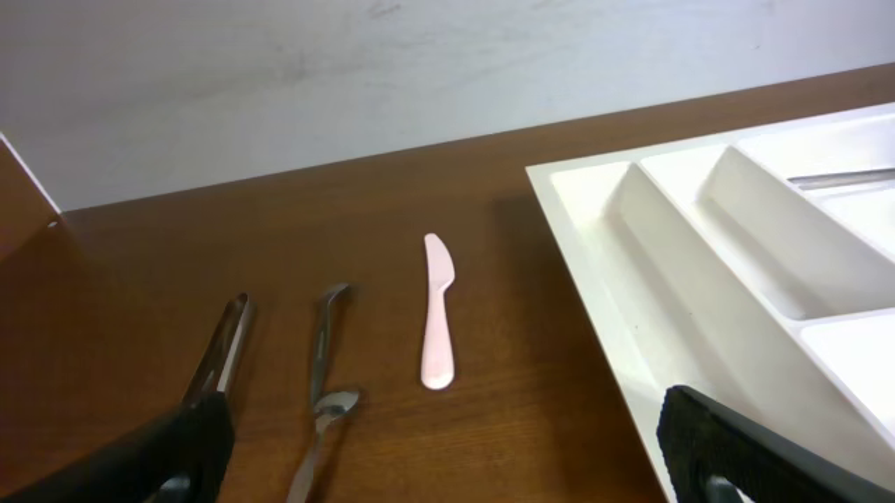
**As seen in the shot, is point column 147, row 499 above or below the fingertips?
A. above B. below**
B

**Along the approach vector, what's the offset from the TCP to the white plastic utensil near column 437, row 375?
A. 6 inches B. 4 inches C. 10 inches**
A

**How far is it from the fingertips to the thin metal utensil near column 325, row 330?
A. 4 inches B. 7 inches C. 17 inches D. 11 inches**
D

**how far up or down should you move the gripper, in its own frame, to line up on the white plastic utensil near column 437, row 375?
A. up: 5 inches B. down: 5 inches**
B

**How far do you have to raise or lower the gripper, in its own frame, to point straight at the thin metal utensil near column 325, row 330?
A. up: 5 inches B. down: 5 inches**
B

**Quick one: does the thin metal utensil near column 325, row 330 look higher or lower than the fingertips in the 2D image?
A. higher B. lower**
A

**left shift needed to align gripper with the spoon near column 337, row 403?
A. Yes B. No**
A

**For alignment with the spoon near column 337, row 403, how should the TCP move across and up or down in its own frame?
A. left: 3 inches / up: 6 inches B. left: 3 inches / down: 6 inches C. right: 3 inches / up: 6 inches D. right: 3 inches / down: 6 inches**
B

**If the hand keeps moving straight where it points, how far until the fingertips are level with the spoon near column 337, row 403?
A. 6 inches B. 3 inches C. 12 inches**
A

